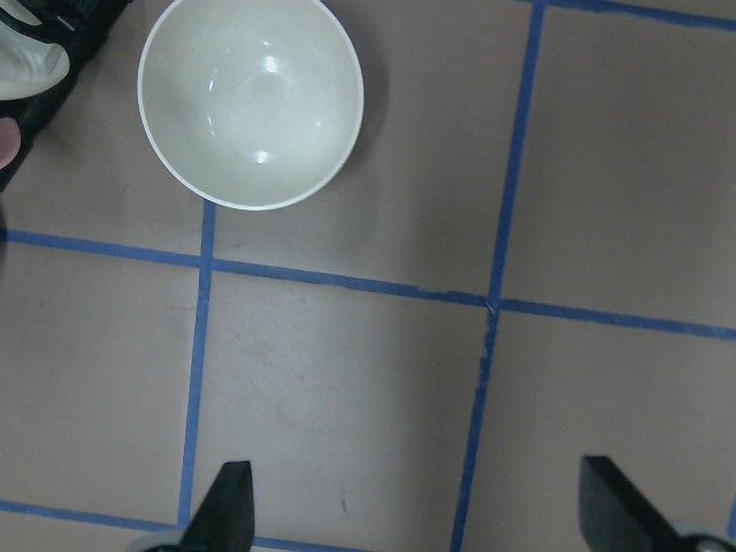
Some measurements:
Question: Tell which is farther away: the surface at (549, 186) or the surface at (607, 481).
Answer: surface at (549, 186)

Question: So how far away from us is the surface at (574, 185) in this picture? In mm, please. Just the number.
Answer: 429

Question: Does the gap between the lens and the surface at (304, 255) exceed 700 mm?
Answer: No

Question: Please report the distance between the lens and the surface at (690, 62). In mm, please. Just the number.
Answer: 415

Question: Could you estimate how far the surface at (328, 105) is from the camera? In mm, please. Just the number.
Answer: 416

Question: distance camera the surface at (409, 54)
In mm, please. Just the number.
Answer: 417

